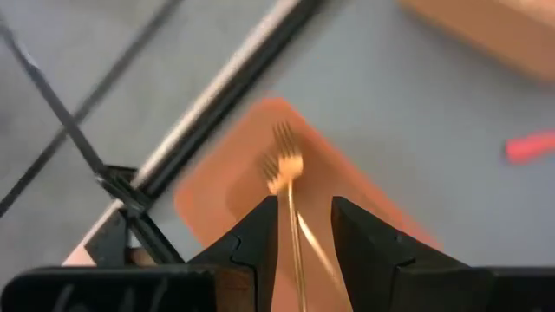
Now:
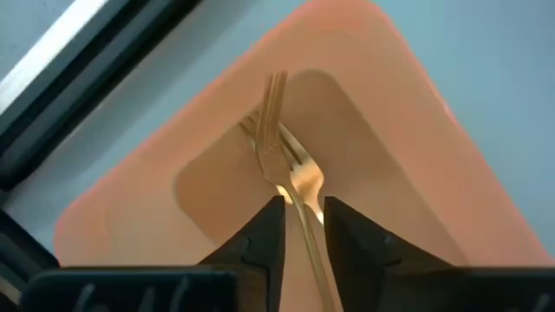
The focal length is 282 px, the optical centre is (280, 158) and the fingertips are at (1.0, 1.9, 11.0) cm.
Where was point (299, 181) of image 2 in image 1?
[290, 172]
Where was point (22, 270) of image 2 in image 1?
[152, 241]
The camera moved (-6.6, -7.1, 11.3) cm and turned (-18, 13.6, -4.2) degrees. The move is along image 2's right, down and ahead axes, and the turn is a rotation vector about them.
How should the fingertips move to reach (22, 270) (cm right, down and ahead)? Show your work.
In image 1: (152, 241)
Lens distortion: small
With the camera's turn undone = (152, 241) rotated by (18, -13.6, 4.2) degrees = (64, 142)
Shift in y = 142 - 270 = -128 px
Pixels from centre = 142 - 158 = -16 px
Depth = (focal length * move down - pixels from centre * move ahead) / shift = (282 * (-7.1) - (-16) * 11.3) / (-128) = (-2002.2 - (-180.8)) / (-128) = -1821.4 / (-128) = 14.2 cm
Right of the camera: about -13.2 cm
Down from the camera: about 5.7 cm
Offset = (right, down, depth) - fingertips = (-13.2, 5.7, 14.2) - (1.0, 1.9, 11.0) = (-14.2, 3.8, 3.2) cm
Between the fingers? no
